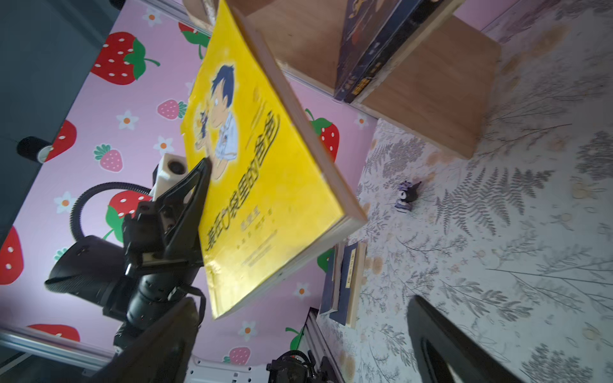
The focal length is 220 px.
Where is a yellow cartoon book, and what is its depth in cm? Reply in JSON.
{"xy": [282, 208], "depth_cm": 12.3}
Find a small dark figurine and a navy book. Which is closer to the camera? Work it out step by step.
Small dark figurine: at (407, 189), depth ≈ 42.7 cm
Navy book: at (339, 315), depth ≈ 54.0 cm
Depths: 42.7 < 54.0
Closer to the camera: small dark figurine
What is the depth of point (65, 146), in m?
0.66
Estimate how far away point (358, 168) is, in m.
0.83
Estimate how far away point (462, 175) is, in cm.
35.1
